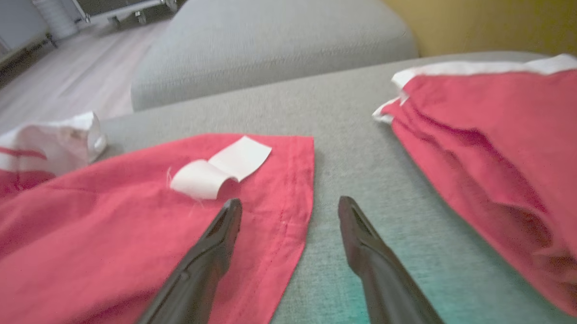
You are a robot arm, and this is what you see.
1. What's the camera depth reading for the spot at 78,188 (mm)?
133
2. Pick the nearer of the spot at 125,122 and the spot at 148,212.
spot at 148,212
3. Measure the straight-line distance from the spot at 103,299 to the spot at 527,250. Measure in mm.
175
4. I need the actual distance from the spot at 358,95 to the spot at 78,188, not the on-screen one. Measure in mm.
225
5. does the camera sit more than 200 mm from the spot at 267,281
Nope.
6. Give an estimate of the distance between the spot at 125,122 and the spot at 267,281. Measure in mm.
238
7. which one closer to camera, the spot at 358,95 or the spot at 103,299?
spot at 103,299
